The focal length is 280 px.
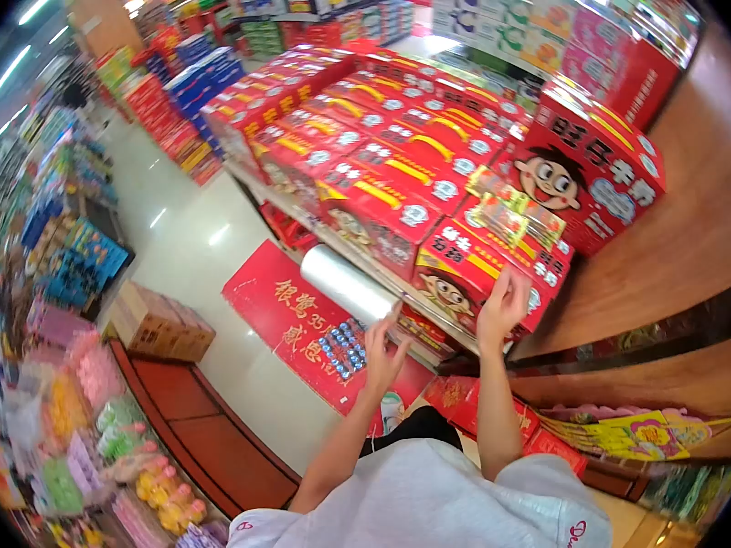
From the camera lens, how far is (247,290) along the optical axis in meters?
1.66

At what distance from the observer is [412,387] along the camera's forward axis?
1364 millimetres

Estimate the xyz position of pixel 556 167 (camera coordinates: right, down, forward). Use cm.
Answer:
(34.5, -19.2, 39.6)

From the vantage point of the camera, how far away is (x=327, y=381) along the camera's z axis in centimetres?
142.7

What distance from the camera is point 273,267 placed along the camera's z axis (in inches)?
65.66

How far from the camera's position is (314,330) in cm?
153.2

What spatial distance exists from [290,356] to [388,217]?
1.22 m

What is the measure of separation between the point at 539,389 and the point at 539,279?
28.4cm

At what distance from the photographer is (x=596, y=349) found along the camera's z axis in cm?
41.5

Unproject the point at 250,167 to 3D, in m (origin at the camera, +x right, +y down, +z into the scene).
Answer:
(-0.382, -0.353, 0.834)

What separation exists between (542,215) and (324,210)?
521 millimetres

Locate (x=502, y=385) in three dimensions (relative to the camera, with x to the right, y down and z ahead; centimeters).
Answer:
(22.4, 18.3, 39.4)

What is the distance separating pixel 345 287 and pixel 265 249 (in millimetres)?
1094

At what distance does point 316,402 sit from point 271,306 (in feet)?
2.17

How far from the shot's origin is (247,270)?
5.640 ft

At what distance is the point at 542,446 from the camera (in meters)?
0.61

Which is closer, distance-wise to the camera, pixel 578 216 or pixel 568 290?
pixel 578 216

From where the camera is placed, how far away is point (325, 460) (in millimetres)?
400

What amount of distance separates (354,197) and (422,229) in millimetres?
160
